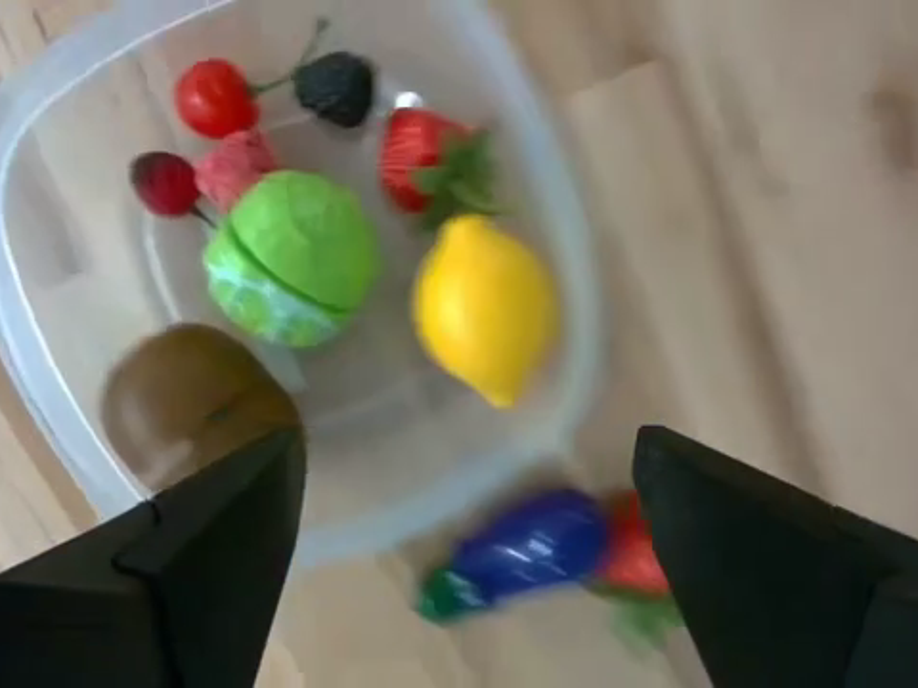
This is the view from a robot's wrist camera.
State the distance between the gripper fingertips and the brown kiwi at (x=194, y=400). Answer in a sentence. The fingertips are 10.9 centimetres from the brown kiwi at (x=194, y=400).
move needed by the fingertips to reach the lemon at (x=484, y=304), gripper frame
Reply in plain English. To get to the lemon at (x=484, y=304): 0.6 centimetres right, 0.6 centimetres up and 7.5 centimetres forward.
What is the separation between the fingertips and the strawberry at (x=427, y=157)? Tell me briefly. About 10.8 centimetres.
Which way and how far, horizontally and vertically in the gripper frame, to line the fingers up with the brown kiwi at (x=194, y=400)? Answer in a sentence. The sideways and vertical offset from the gripper's axis to the brown kiwi at (x=194, y=400) is 7.9 centimetres left and 2.2 centimetres down.
